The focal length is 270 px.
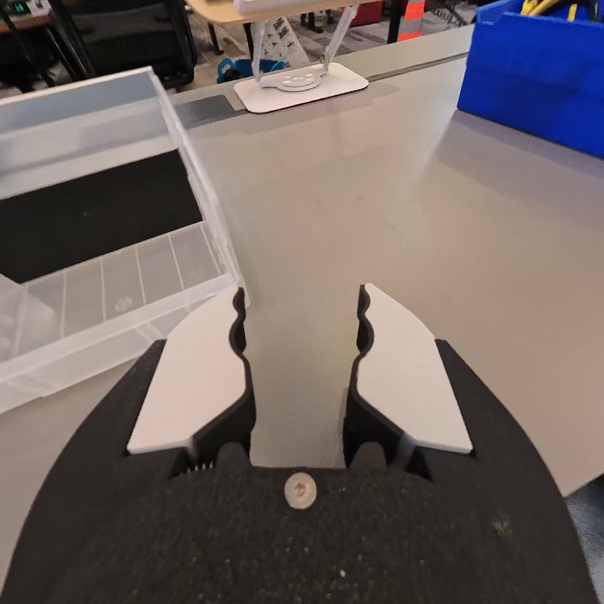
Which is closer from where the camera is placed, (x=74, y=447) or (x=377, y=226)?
(x=74, y=447)

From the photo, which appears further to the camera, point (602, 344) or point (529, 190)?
point (529, 190)

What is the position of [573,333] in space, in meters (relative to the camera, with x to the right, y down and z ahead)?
(0.193, 0.023, 0.186)

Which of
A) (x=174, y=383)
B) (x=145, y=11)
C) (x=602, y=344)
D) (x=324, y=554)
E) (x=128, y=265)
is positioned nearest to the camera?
(x=324, y=554)

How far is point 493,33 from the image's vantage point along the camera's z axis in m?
0.317

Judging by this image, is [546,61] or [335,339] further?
[546,61]

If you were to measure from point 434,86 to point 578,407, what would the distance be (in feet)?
1.743

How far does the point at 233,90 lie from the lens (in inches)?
20.77

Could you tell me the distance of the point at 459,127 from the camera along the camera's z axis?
1.214 feet

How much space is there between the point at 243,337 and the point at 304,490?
7.0 cm

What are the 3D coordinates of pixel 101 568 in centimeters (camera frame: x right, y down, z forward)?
(-3.0, 4.0, 4.0)

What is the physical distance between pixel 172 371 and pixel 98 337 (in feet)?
0.388

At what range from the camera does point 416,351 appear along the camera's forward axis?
85 millimetres

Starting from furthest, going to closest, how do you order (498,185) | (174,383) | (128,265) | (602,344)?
(498,185) > (128,265) > (602,344) > (174,383)

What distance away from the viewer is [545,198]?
270 millimetres

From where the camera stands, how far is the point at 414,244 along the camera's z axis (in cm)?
25.0

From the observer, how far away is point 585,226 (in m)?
0.243

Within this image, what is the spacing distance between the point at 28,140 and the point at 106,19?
1.528 metres

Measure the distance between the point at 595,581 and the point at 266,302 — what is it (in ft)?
0.908

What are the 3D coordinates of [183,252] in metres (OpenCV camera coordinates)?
(-0.118, -0.048, 0.268)

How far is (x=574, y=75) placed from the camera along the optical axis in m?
0.283

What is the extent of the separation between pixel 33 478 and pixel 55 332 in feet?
0.362

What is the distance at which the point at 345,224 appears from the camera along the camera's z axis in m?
0.275
